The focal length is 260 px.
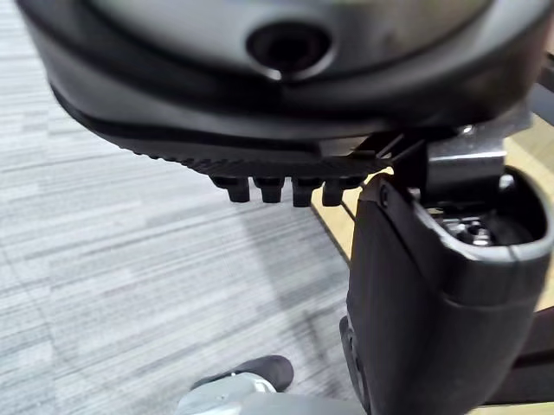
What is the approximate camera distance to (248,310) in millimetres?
581

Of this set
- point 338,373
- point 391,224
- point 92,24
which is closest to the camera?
point 92,24

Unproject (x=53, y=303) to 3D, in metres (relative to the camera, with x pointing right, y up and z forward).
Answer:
(-0.480, -0.167, 0.521)

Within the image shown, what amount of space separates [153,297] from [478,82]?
2.092 feet

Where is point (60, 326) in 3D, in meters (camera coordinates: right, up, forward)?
(-0.450, -0.206, 0.504)

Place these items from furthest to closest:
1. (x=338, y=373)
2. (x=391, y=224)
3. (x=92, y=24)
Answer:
(x=338, y=373), (x=391, y=224), (x=92, y=24)

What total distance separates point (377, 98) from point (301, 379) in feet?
1.96

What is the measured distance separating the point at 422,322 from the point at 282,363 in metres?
0.54

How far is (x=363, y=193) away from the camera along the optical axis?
0.09 m

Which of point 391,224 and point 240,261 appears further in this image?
point 240,261

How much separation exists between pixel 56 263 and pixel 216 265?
340 millimetres

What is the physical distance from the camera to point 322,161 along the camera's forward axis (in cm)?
6.8

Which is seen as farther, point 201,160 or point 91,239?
point 91,239

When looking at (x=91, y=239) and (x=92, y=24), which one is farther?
(x=91, y=239)

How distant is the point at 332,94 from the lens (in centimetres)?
4.4

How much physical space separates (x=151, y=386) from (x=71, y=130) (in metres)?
0.74

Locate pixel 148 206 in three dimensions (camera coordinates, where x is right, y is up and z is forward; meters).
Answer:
(-0.363, 0.041, 0.669)

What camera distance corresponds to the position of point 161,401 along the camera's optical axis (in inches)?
18.79

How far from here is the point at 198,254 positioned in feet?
2.05

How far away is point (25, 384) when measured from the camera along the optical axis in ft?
1.48

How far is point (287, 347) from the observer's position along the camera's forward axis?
1.832 ft

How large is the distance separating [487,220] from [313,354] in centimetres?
58.4

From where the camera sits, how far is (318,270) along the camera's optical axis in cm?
65.8
